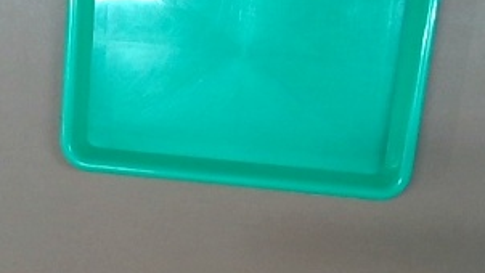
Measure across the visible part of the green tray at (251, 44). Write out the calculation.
Physical span ≈ 33.8 cm
Edge pixels: (66, 31), (427, 63)
Span in pixels = sqrt((427 - 66)^2 + (63 - 31)^2) = 362 px
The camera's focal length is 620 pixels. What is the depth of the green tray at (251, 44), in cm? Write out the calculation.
Distance = focal length * physical span / span in pixels = 620 * 33.8 / 362 = 57.9 cm
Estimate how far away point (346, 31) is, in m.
0.59
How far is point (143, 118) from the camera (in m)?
0.62
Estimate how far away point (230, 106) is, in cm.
61.0
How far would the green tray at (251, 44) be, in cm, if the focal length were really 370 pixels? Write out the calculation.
Distance = focal length * physical span / span in pixels = 370 * 33.8 / 362 = 34.5 cm
